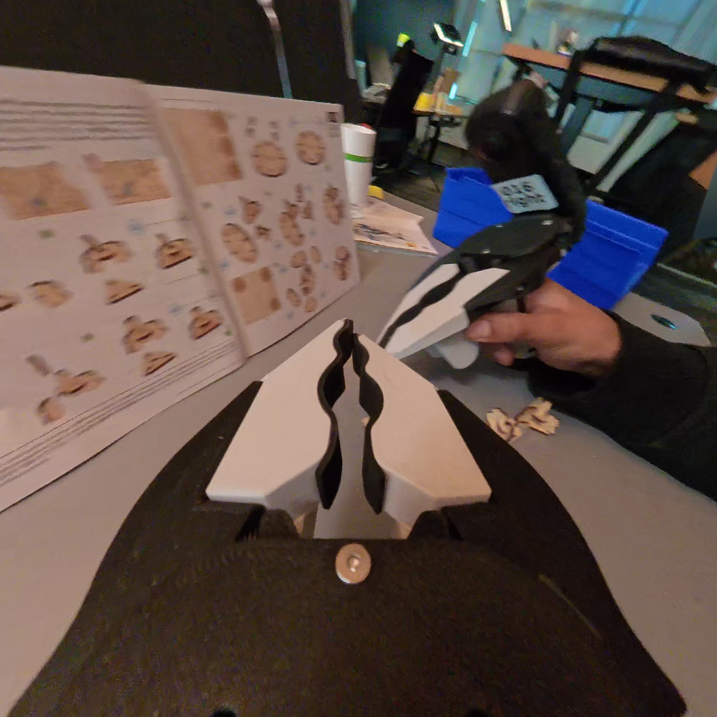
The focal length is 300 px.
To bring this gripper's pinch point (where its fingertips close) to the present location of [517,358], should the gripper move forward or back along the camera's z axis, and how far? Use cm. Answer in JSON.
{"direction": "forward", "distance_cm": 12.0}

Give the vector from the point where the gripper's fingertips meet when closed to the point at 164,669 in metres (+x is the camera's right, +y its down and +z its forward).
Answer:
(-0.025, 0.055, -0.113)

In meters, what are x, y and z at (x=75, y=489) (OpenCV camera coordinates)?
(-0.149, 0.069, 0.158)

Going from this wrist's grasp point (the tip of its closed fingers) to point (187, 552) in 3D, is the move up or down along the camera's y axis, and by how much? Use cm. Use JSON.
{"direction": "down", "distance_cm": 5.0}

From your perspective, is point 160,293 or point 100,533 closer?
point 100,533

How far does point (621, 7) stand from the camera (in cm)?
433.1

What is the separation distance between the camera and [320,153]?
0.267 metres

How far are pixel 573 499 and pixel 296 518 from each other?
0.231 metres

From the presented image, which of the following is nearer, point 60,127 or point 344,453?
point 60,127

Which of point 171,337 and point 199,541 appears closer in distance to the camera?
point 199,541

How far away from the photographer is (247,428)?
8.0 centimetres

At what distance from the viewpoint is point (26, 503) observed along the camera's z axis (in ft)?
0.491

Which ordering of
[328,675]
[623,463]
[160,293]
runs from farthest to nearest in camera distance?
[623,463] → [160,293] → [328,675]

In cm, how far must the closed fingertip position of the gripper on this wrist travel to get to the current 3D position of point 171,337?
12.7

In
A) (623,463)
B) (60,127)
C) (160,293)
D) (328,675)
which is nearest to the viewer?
(328,675)

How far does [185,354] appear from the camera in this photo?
0.662 feet

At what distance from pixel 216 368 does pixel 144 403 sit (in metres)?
0.049

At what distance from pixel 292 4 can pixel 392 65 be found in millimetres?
4024

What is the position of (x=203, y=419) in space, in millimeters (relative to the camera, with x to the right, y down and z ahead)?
(-104, 41, 201)

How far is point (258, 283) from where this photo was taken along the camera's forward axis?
0.236m

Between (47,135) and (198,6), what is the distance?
131 mm

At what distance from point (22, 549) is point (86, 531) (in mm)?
23

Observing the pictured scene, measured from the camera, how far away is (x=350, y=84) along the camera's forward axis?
0.306 m

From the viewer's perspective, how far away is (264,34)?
21.9cm

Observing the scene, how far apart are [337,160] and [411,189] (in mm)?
3449

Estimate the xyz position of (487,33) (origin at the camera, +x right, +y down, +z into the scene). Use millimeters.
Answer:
(2125, -5344, 4940)

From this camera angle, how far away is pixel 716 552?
20.8cm
